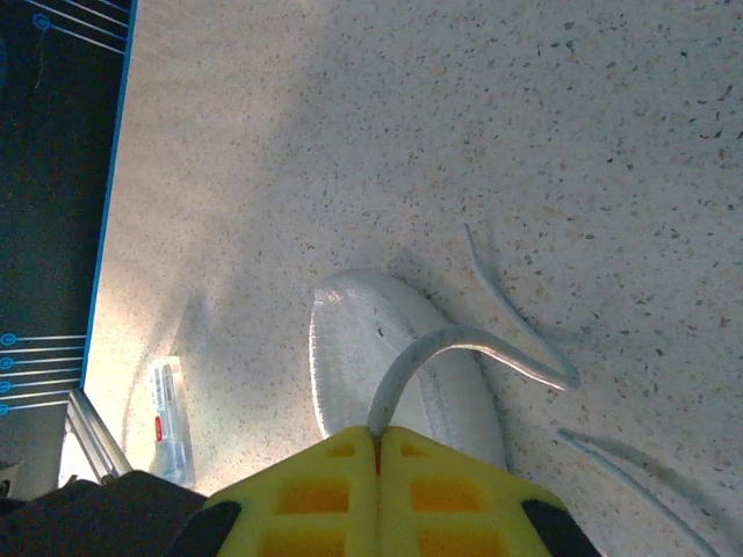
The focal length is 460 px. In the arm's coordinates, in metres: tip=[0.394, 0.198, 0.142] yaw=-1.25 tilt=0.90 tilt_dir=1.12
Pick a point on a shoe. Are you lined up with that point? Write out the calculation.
Shoe: at (372, 347)
Going straight down, the gripper lands at: (589, 391)
Offset right in the image ≈ -0.098 m
Offset up in the image ≈ 0.019 m
Image right, in the arm's axes = (cos(yaw), sin(yaw)) = (cos(-1.25), sin(-1.25)) = (0.315, -0.949)
Image up, in the arm's axes = (-sin(yaw), cos(yaw)) = (0.949, 0.315)
Move = offset right · image right + offset up · image up = -0.098 · (0.315, -0.949) + 0.019 · (0.949, 0.315) = (-0.013, 0.099) m
Target = tip + move = (0.394, 0.198) + (-0.013, 0.099) = (0.381, 0.297) m
Length of the move = √((-0.013)² + 0.099²) = 0.100 m
Lined up (within 0.02 m)? 0.100 ≥ 0.02, so no
